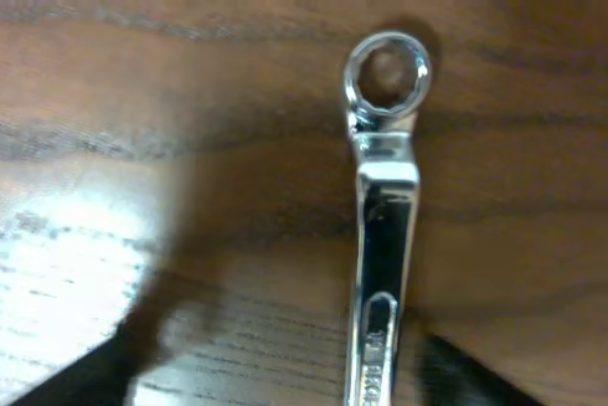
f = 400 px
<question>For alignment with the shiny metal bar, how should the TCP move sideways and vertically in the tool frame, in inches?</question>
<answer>right 0.9 inches, up 2.2 inches</answer>
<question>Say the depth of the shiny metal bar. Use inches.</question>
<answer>approximately 3.2 inches</answer>
